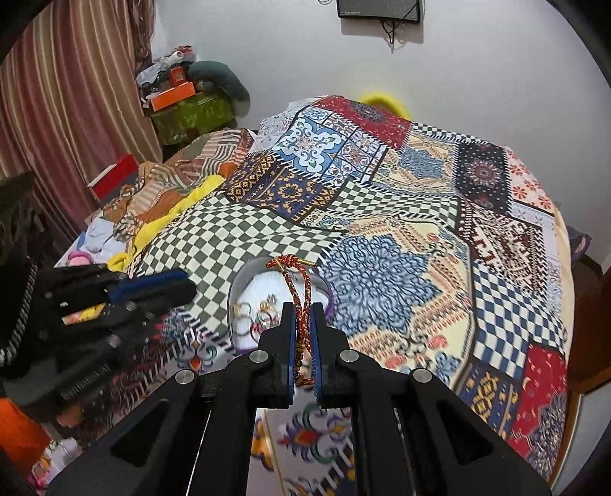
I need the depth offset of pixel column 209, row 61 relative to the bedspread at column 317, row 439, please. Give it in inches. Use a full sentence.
The camera's distance to pixel column 209, row 61 is greater than its distance to the bedspread at column 317, row 439 by 36.2 in.
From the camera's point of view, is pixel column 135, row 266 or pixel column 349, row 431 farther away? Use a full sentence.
Between pixel column 349, row 431 and pixel column 135, row 266, the one lying at greater depth is pixel column 135, row 266.
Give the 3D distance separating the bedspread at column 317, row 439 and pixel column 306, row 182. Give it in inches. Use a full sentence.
The distance separating the bedspread at column 317, row 439 and pixel column 306, row 182 is roughly 15.1 in.
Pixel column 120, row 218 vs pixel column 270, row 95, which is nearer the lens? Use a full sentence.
In the comparison between pixel column 120, row 218 and pixel column 270, row 95, the closer to the camera is pixel column 120, row 218.
